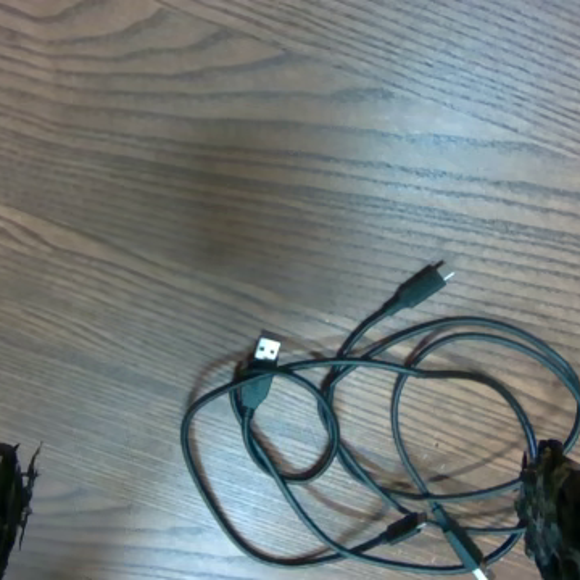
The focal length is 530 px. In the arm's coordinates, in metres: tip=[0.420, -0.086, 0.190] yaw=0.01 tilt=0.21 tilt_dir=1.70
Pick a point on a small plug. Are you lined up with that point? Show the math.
Small plug: at (263, 361)
Spot straight below the gripper: (287, 263)
Gap right in the picture ≈ -0.013 m
Gap up in the picture ≈ -0.056 m
Picture right, in the arm's axes = (cos(yaw), sin(yaw)) = (cos(0.01), sin(0.01)) = (1.000, 0.010)
Picture up, in the arm's axes = (-sin(yaw), cos(yaw)) = (-0.010, 1.000)
Move = gap right * picture right + gap up * picture up = -0.013 * (1.000, 0.010) + (-0.056) * (-0.010, 1.000) = (-0.012, -0.056) m
Target = tip + move = (0.420, -0.086) + (-0.012, -0.056) = (0.408, -0.142) m
Distance to move = sqrt((-0.012)^2 + (-0.056)^2) = 0.057 m
Lined up (within 0.02 m)? 0.057 >= 0.02, so no
